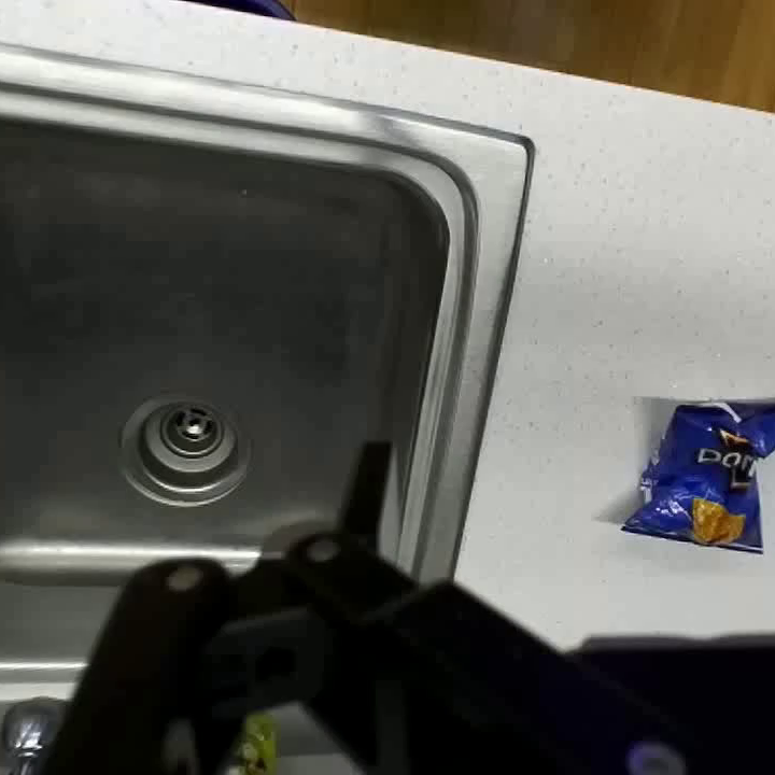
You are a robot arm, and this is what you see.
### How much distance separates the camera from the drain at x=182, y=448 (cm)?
It's 73.9 centimeters away.

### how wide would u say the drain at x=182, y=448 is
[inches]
Roughly 4.4 inches.

